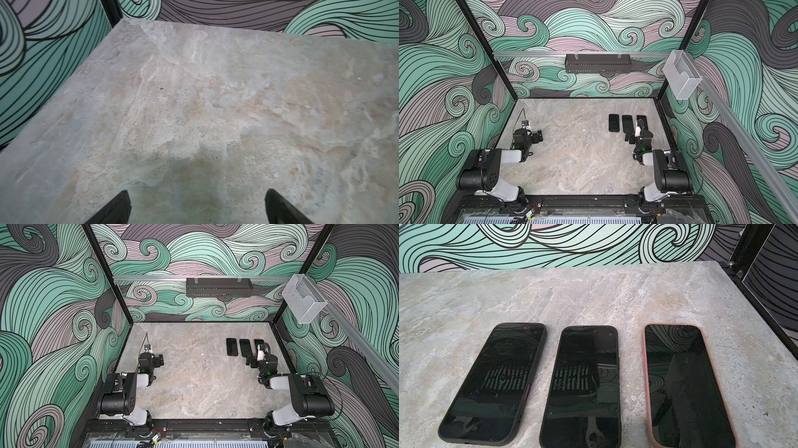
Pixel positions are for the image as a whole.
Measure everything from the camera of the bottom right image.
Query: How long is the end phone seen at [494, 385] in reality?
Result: 15.2 centimeters
